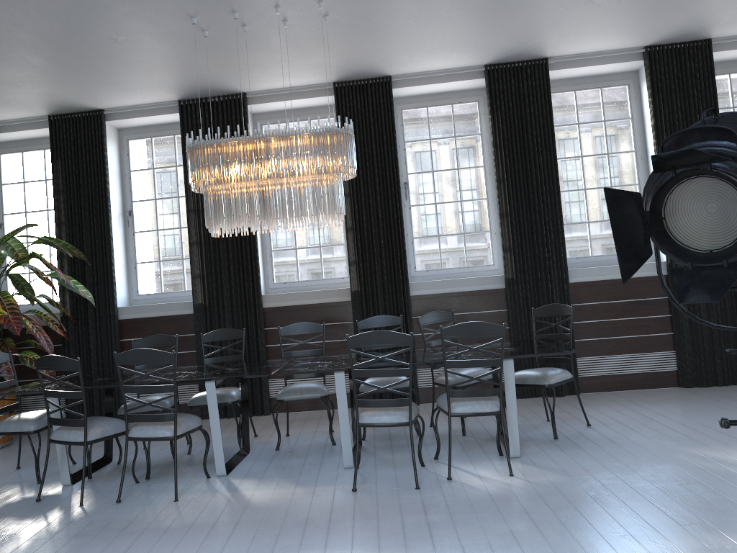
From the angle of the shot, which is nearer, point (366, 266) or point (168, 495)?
point (168, 495)

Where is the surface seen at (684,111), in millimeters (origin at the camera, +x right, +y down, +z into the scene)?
(3056, -1342, 6162)

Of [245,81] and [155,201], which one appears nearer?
[245,81]

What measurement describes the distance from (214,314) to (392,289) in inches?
72.4

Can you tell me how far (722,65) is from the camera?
6523mm

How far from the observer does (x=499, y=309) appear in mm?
6315

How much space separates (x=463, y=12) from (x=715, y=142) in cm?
404

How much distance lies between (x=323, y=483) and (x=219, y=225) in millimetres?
1949

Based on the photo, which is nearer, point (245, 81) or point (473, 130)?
point (245, 81)

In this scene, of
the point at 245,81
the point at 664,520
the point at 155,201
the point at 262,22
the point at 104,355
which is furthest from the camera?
the point at 155,201

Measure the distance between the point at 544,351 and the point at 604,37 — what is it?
3272mm

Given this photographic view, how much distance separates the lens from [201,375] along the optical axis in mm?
4466

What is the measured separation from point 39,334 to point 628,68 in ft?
20.5

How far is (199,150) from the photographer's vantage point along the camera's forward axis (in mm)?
4779

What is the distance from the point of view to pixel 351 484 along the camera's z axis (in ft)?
13.0

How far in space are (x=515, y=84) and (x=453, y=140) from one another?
0.86 m

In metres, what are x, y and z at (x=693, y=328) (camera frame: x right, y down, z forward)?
(3.09, 0.74, 6.06)

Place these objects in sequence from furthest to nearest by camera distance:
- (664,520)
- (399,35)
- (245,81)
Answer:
(245,81) → (399,35) → (664,520)

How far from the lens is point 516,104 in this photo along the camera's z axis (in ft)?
20.8

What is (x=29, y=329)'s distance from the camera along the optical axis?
5718 mm

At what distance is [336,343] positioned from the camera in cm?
647

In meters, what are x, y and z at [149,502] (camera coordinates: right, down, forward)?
(-1.36, 1.56, 3.95)

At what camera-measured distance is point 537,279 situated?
6234 millimetres
